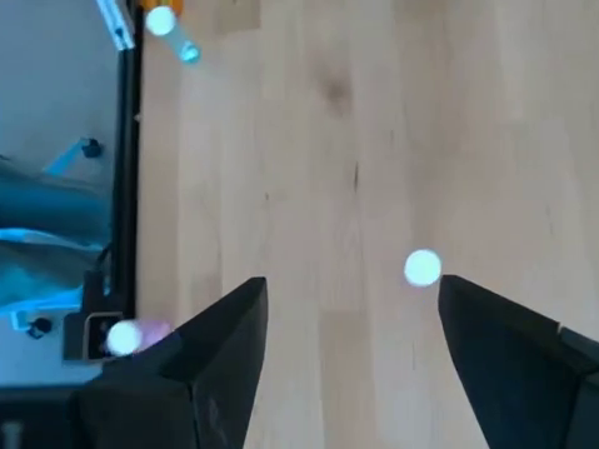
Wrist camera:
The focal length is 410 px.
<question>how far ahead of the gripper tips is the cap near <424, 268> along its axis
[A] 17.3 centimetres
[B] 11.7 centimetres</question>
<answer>A</answer>
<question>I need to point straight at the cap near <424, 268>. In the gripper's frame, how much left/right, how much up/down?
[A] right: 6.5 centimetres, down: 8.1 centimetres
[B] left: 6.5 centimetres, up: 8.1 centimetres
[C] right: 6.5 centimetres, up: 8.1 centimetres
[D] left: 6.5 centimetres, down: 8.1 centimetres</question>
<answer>A</answer>
